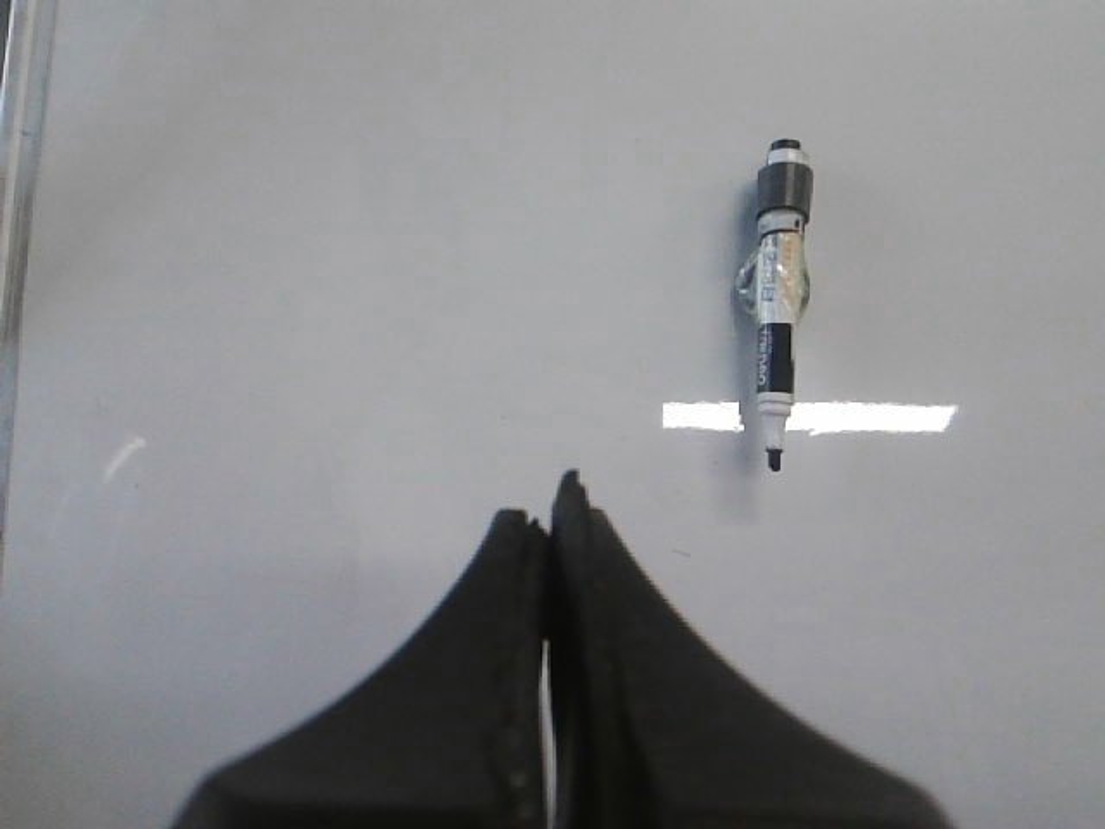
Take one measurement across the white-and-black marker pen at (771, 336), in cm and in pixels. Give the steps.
True size ≈ 13.0 cm
Edges: (768, 456), (778, 140)
Size in the image = sqrt((778 - 768)^2 + (456 - 140)^2) = 316 px
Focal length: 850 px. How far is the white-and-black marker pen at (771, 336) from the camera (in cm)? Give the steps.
Depth = focal length * true size / size in the image = 850 * 13.0 / 316 = 35.0 cm
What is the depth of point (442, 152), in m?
0.391
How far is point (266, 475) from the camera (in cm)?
37.0
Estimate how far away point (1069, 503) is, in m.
0.351
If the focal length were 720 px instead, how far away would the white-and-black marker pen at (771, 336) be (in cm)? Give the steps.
Depth = focal length * true size / size in the image = 720 * 13.0 / 316 = 29.6 cm
